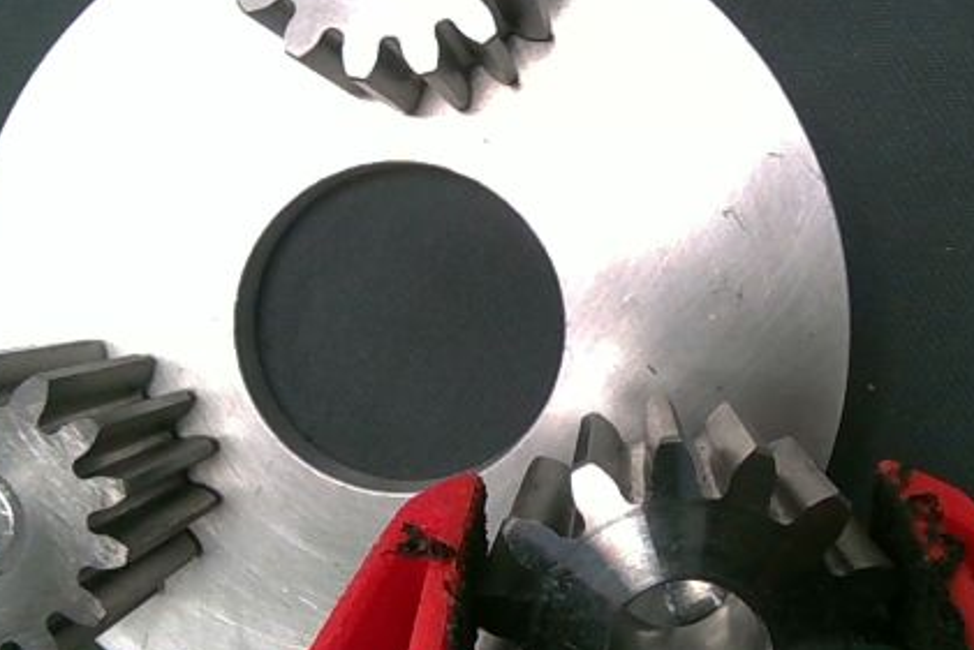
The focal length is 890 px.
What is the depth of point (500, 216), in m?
0.141
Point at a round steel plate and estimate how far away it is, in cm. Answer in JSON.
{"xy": [648, 149], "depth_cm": 13.6}
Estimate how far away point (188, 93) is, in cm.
13.5
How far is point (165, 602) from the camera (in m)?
0.138
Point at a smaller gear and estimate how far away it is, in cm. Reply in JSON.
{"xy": [683, 600], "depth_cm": 9.0}
